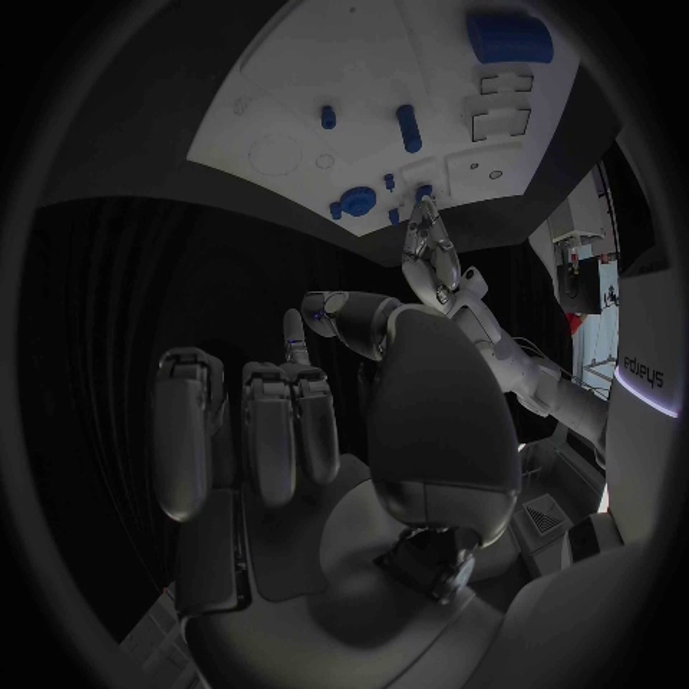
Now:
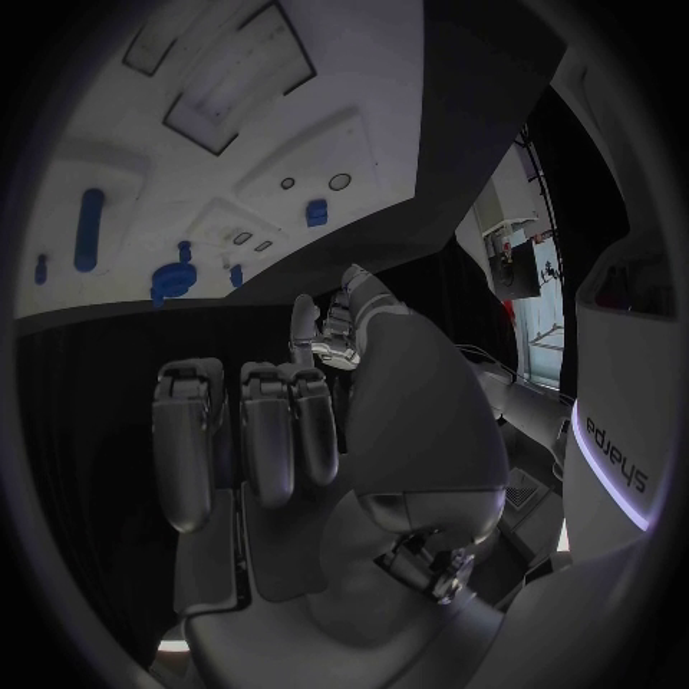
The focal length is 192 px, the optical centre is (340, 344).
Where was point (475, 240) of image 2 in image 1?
[546, 244]
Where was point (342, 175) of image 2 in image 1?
[499, 172]
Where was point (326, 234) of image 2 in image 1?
[462, 205]
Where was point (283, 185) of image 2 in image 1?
[471, 166]
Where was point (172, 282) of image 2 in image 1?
[361, 201]
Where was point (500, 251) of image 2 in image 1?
[567, 261]
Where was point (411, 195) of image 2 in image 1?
[521, 193]
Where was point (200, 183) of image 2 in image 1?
[437, 143]
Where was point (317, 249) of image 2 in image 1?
[448, 215]
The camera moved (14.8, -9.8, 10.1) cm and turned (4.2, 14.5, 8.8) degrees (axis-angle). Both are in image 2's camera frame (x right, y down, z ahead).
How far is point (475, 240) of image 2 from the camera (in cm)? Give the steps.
Same point in image 1: (546, 244)
Lens distortion: too large to triangulate
Estimated depth ≈ 114.2 cm
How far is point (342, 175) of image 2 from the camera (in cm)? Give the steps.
Same point in image 1: (499, 172)
Lens distortion: too large to triangulate
Estimated depth ≈ 15.2 cm
